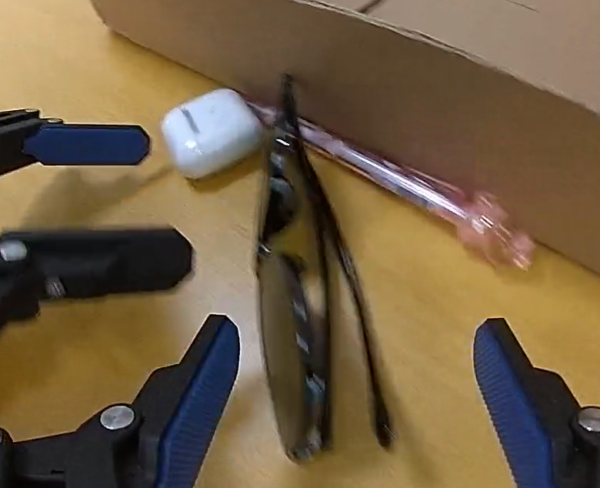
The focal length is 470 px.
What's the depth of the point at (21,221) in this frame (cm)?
roughly 21.8 cm

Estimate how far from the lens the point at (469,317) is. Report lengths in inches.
roughly 6.3 in

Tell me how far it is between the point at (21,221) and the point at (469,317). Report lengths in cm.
roughly 21.7 cm

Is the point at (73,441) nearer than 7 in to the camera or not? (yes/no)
yes

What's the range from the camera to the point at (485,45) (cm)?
roughly 23.2 cm

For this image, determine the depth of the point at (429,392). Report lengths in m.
roughly 0.148 m

